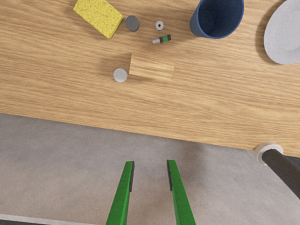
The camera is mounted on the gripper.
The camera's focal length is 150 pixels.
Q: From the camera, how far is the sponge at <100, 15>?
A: ~367 millimeters
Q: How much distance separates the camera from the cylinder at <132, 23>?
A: ~372 millimeters
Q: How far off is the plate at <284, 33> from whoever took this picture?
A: ~405 millimeters
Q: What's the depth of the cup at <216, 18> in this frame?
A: ~378 millimeters
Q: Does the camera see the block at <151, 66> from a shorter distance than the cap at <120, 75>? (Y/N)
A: Y
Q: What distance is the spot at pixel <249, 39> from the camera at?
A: ~414 millimeters
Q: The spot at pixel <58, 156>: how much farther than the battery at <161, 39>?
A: ~171 millimeters
